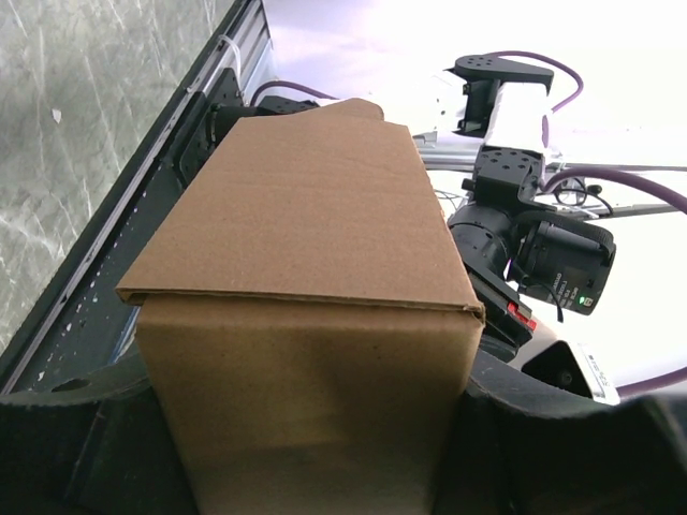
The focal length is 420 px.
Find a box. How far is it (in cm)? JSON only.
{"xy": [311, 321], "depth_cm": 6.5}
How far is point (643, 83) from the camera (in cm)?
72.5
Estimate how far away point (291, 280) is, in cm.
7.0
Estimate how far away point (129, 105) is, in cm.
37.2
